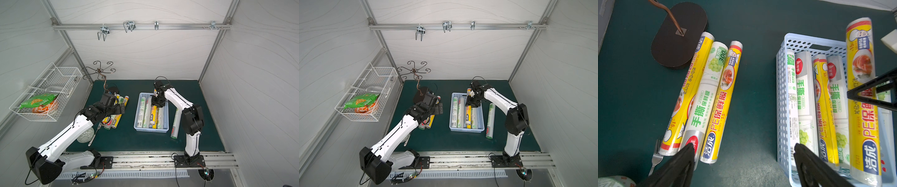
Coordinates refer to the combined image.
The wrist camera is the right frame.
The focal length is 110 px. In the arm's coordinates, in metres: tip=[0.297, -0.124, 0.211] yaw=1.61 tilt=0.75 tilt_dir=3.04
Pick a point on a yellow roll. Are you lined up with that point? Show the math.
Yellow roll: at (860, 64)
Where the gripper would land if lowered vertically: (736, 131)
Offset right in the picture ≈ 0.240 m
Offset up in the picture ≈ 0.127 m
Picture right, in the arm's axes = (cos(yaw), sin(yaw)) = (cos(1.61), sin(1.61)) = (-0.039, 0.999)
Picture up, in the arm's axes = (-sin(yaw), cos(yaw)) = (-0.999, -0.039)
Move = offset right × picture right + offset up × picture up = 0.240 × (-0.039, 0.999) + 0.127 × (-0.999, -0.039) = (-0.136, 0.235) m
Goal = tip + move = (0.297, -0.124) + (-0.136, 0.235) = (0.161, 0.111) m
Length of the move = √((-0.136)² + 0.235²) = 0.272 m
Lined up (within 0.02 m)? 0.272 ≥ 0.02, so no
